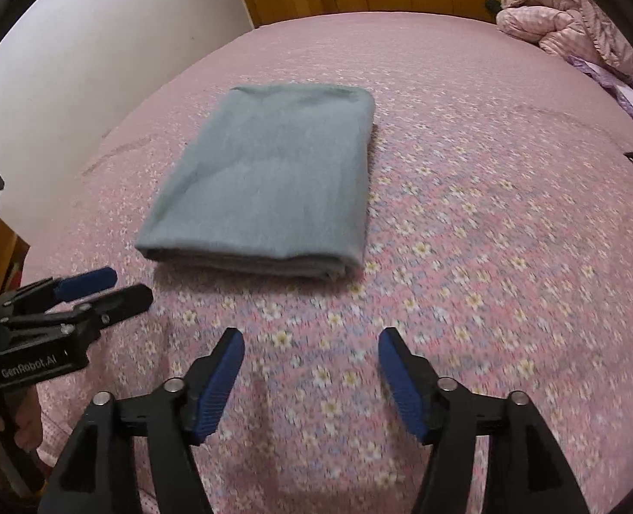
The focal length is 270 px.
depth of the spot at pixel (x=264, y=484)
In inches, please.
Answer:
~4.1 in
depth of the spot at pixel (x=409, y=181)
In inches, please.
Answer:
~7.7 in
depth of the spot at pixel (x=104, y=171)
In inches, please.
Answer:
~16.1 in
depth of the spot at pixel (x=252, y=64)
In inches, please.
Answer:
~21.0 in
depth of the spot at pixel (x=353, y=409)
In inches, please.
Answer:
~4.7 in
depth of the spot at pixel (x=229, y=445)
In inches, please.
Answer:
~4.6 in
